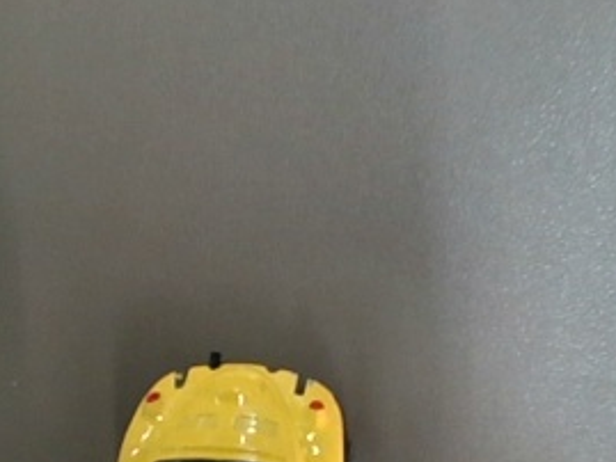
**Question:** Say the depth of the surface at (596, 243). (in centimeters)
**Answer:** ~17.8 centimeters

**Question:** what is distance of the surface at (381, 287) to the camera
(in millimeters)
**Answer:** ~182 millimeters

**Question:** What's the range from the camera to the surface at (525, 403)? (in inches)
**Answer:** ~7.0 inches

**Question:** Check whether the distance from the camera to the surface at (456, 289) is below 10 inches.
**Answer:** yep

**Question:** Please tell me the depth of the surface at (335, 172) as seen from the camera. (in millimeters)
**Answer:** ~184 millimeters

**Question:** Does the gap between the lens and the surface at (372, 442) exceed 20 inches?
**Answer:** nope

